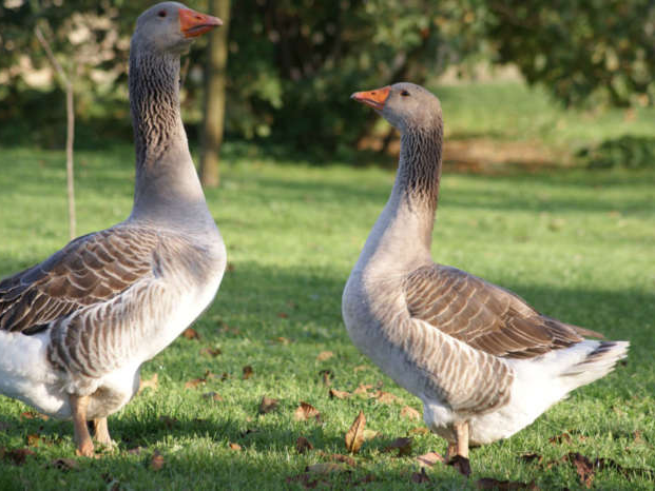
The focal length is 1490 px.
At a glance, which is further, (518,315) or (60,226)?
(60,226)

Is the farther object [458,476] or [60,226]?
[60,226]

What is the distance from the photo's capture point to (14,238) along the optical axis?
2126 cm

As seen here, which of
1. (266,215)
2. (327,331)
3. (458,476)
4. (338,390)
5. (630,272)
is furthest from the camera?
(266,215)

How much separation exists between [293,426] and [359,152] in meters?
38.0

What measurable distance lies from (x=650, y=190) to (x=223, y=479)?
32.2 metres

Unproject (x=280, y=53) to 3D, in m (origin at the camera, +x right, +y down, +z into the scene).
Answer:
(-1.42, -5.76, 44.59)

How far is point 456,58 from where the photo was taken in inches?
1456

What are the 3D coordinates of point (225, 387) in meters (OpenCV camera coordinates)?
(-0.77, 1.07, 11.18)

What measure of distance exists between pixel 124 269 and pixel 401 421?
2707 millimetres

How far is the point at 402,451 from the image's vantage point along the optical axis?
29.4ft

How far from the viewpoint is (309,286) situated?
720 inches

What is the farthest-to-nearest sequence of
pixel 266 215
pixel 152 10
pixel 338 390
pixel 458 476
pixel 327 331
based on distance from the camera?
pixel 266 215
pixel 327 331
pixel 338 390
pixel 152 10
pixel 458 476

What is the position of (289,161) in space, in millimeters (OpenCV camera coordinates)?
(-1092, -2412, 42839)

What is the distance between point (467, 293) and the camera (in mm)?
8786

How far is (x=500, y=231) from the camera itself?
2760cm

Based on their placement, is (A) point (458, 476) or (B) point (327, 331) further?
(B) point (327, 331)

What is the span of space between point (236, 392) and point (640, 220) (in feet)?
69.1

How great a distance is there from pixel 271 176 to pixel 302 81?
469 centimetres

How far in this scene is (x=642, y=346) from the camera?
1450 centimetres

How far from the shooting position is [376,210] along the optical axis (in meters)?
29.9

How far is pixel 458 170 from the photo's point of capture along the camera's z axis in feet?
145

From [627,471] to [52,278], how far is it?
3.40 metres
